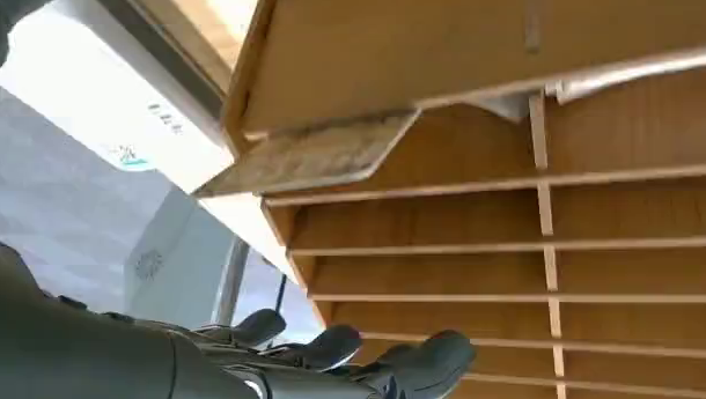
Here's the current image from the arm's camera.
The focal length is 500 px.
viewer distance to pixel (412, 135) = 17.7 centimetres
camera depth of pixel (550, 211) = 15.8 centimetres
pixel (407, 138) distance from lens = 17.7 centimetres
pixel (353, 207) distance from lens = 20.1 centimetres
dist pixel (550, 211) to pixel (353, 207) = 7.4 centimetres
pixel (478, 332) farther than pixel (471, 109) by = 3.1 centimetres
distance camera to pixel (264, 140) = 17.4 centimetres
